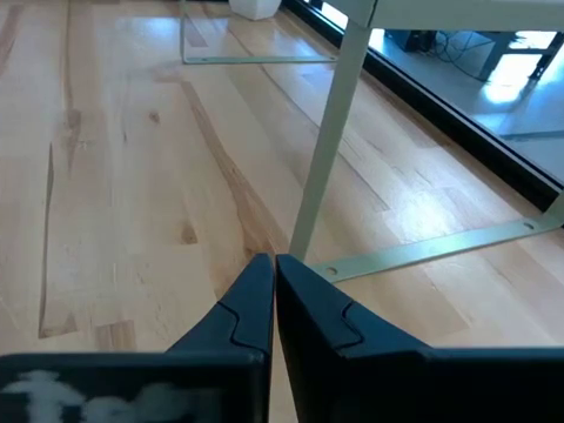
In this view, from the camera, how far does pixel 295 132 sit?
35.4cm

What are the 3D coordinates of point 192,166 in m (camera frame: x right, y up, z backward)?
(-0.070, 0.035, -0.289)

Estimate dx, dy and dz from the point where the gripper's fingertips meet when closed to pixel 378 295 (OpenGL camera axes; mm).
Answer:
(57, -31, -119)

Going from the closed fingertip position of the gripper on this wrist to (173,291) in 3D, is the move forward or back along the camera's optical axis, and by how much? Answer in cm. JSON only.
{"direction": "forward", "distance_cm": 9.3}

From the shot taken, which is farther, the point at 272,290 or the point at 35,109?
the point at 35,109

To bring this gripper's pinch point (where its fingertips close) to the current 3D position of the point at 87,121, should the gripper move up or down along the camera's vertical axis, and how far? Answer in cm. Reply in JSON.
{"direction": "up", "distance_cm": 9.5}

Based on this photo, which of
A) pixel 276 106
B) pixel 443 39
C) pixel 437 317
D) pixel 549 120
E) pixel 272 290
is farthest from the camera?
pixel 443 39

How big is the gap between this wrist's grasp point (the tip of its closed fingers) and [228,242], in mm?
132

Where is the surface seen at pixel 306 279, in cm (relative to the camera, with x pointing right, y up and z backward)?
(0.5, -1.5, -8.8)

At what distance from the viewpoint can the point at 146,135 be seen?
12.10 inches

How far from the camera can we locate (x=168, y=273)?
0.694ft

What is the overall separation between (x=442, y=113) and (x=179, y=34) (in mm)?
340

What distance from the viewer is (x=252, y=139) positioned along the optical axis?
332 mm

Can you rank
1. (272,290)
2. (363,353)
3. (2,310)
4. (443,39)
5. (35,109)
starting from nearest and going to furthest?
(363,353) → (272,290) → (2,310) → (35,109) → (443,39)

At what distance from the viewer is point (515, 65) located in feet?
10.870

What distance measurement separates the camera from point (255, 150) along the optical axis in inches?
12.56

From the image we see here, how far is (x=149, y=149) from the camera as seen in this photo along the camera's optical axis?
0.966ft

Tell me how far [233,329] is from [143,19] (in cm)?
56.5

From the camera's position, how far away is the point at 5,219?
0.710 feet

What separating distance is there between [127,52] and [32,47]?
0.338 feet

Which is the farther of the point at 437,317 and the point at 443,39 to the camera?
the point at 443,39

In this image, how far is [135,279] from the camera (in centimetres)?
20.4

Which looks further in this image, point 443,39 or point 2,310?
point 443,39

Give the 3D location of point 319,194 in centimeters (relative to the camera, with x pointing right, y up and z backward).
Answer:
(1.7, 0.8, -18.8)

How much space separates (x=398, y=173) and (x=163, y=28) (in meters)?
0.374

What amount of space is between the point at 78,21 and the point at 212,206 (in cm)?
39.3

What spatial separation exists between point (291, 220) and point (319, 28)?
1.444 ft
